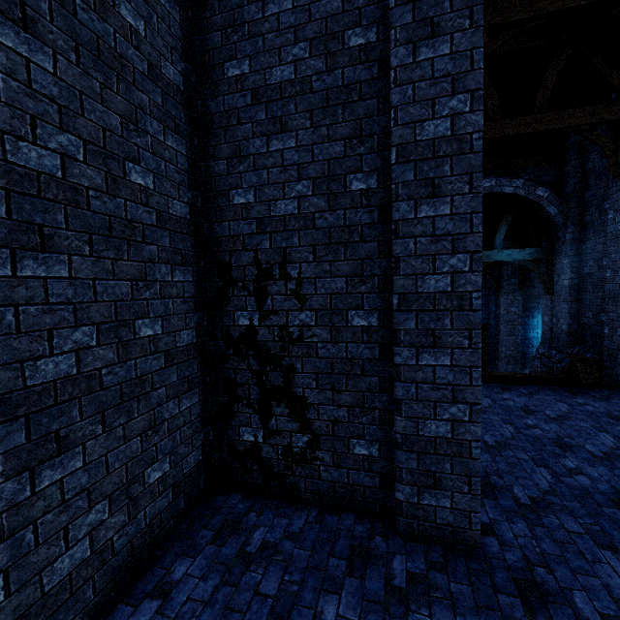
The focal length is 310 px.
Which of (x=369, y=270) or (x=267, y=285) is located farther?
(x=267, y=285)

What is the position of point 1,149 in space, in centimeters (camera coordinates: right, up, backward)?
(-205, 107, -206)

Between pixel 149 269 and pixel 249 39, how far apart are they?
305cm

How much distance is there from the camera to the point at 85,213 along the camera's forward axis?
2611 millimetres

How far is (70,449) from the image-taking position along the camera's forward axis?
247 cm

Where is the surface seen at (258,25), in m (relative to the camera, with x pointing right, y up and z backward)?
(-0.62, 3.41, -3.71)

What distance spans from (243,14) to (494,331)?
1998 cm

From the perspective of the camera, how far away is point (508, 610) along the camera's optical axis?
258 cm

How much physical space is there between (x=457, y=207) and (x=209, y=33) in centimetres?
377

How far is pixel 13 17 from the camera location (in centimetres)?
213

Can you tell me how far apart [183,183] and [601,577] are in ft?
19.3

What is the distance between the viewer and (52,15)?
2377mm

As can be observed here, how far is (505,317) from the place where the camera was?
16188 millimetres

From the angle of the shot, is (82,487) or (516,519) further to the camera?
(516,519)

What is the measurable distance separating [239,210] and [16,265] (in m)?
2.34

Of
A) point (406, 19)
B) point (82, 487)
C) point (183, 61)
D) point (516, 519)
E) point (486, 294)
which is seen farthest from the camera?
point (486, 294)

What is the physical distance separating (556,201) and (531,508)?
10.2m

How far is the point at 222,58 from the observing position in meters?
3.87

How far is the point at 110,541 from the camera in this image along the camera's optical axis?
2807 mm

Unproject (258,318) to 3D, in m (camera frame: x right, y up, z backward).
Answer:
(-0.67, -0.11, -3.98)

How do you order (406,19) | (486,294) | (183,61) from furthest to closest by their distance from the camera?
(486,294)
(183,61)
(406,19)

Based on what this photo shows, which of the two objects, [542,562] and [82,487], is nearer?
[82,487]

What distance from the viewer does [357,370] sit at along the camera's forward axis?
3.67 meters
